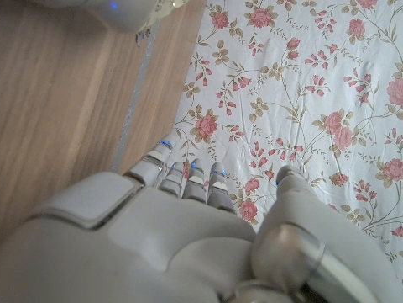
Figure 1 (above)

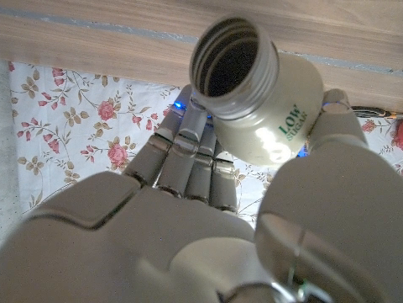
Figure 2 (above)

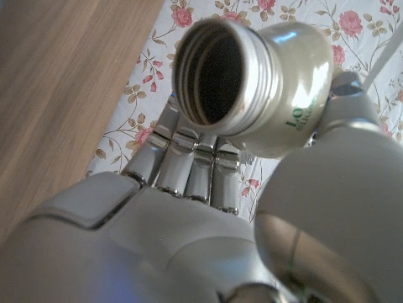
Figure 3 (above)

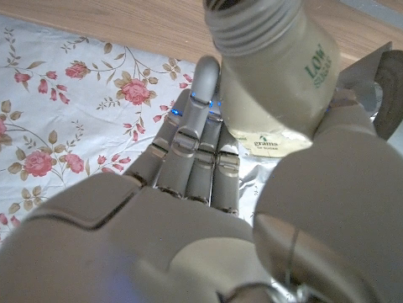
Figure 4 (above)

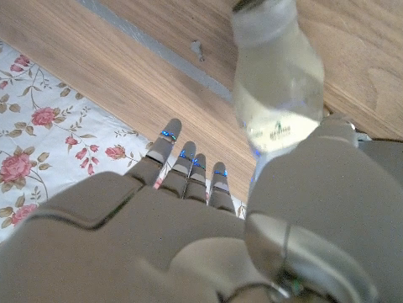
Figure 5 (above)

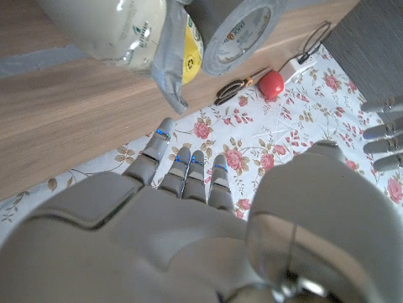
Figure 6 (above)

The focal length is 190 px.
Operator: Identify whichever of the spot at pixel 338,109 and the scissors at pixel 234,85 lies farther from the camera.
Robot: The spot at pixel 338,109
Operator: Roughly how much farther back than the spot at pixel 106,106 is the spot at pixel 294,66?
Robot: Approximately 36.2 cm
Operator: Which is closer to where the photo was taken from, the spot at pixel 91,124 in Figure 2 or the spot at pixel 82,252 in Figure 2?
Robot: The spot at pixel 82,252 in Figure 2
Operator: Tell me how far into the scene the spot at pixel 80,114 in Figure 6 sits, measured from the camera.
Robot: Approximately 25.8 cm
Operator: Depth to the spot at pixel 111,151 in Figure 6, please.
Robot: Approximately 41.5 cm
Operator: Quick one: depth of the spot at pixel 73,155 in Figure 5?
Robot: Approximately 40.8 cm
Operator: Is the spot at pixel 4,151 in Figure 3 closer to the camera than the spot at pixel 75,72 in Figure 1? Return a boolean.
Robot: False
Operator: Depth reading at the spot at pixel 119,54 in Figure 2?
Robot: Approximately 34.6 cm
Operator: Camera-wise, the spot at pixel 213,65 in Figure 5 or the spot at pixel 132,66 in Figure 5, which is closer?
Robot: The spot at pixel 213,65 in Figure 5
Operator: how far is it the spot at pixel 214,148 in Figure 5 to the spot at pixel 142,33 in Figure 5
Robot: Approximately 20.0 cm
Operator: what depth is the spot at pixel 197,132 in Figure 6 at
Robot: Approximately 50.2 cm
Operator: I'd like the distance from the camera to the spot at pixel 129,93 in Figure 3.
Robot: Approximately 41.7 cm
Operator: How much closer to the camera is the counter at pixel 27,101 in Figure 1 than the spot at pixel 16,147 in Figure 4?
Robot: 26.2 cm
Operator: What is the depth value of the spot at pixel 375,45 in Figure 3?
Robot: Approximately 47.2 cm
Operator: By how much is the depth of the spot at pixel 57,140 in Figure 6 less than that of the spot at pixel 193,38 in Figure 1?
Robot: 21.1 cm
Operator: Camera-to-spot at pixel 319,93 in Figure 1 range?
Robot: Approximately 52.5 cm
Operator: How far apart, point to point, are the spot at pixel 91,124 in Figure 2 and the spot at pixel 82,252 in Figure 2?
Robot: Approximately 55.5 cm
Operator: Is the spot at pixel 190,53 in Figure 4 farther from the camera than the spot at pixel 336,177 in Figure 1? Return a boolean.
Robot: False
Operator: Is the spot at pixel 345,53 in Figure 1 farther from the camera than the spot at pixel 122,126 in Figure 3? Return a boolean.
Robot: True
